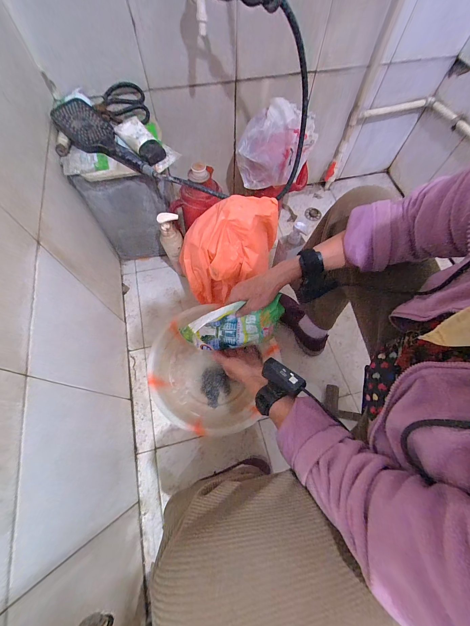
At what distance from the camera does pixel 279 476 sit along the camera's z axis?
0.34 metres

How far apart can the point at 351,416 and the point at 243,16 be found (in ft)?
3.07

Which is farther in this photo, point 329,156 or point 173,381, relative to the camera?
point 329,156

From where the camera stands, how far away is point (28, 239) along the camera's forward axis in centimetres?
42.6

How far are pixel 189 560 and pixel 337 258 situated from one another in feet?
1.39

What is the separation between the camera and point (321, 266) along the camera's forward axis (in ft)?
1.35

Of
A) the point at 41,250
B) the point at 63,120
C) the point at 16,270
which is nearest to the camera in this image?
the point at 16,270

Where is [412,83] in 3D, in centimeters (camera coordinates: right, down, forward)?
(57.4, -74.0, 79.5)

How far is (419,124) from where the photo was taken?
869 mm

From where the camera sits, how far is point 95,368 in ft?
1.82

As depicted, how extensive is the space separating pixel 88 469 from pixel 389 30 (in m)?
1.27

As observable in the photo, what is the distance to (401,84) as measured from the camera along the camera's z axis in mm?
789

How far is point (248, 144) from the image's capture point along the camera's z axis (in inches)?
28.13

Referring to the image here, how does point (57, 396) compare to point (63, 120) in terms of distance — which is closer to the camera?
point (57, 396)

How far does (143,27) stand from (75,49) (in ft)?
0.57

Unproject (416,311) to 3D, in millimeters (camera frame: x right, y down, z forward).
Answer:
(225, -2, 306)

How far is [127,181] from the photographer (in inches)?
24.63

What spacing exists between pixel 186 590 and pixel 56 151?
2.706ft

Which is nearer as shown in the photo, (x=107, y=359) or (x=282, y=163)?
(x=107, y=359)

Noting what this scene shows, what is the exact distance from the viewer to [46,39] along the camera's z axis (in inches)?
22.42

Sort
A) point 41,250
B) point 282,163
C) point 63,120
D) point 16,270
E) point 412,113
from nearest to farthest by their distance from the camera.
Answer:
point 16,270
point 41,250
point 63,120
point 282,163
point 412,113

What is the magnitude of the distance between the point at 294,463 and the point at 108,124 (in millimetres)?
833

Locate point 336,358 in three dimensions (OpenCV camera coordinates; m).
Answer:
(0.319, 0.145, 0.779)
